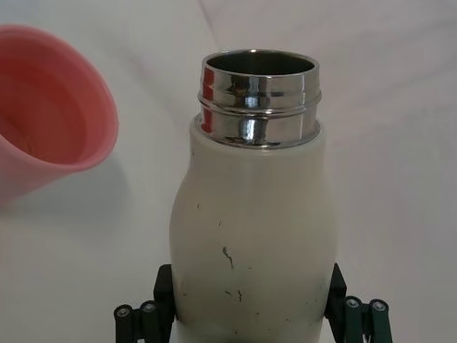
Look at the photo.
**What's the camera's distance to the cup lid at (23, 114)?**
19.5 cm

**Depth reading at the thermos at (250, 235)?**
12.4 cm

**What's the depth of the spot at (437, 65) in this frame?**
39.9 cm

**depth of the spot at (233, 179)**
11.9 cm

